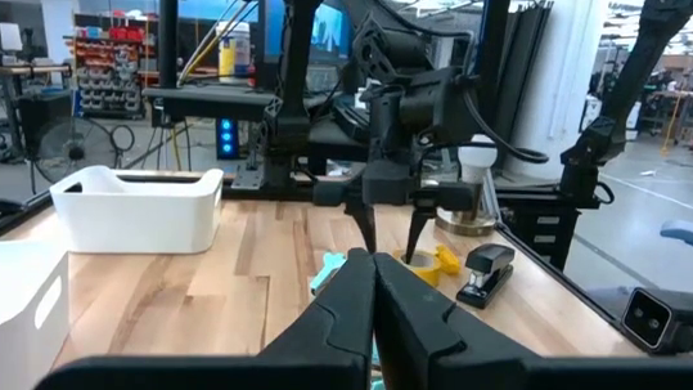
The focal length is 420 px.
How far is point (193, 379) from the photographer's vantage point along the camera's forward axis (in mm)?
34

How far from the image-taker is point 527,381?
0.036m

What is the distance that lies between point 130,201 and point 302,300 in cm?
19.4

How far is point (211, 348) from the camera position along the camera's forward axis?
293mm

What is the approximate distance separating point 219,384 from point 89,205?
433 millimetres

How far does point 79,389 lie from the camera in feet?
0.112

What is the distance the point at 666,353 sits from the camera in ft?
1.151

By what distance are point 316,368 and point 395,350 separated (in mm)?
48

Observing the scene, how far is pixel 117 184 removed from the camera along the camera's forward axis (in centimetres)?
49.2

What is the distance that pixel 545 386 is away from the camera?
0.117ft

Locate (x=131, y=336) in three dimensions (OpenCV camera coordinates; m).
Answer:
(-0.161, 0.106, 0.304)

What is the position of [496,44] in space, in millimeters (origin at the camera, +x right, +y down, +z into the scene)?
(250, -250, 699)

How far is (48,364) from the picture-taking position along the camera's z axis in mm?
280

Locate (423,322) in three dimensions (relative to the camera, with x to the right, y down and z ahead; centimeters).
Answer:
(1.3, 2.1, 6.8)

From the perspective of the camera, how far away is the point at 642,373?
35mm
